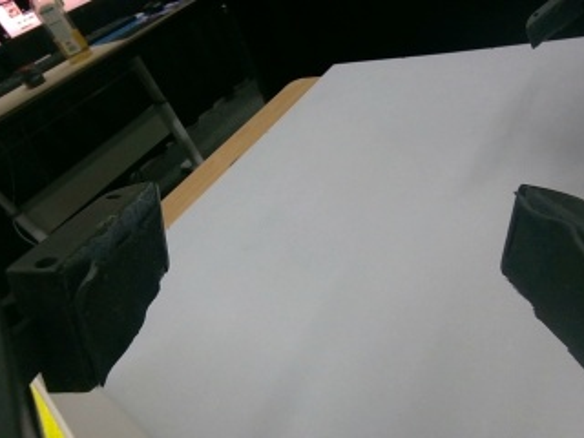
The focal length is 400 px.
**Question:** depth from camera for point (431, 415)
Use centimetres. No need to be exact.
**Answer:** 22 cm.

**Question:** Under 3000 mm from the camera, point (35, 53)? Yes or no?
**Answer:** Yes.

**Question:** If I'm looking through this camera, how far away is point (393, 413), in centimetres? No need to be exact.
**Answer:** 23 cm.

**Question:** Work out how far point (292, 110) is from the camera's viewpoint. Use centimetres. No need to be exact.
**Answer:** 59 cm.

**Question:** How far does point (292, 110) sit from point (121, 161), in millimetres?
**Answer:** 1388 mm.

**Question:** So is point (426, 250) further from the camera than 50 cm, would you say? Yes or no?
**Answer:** No.

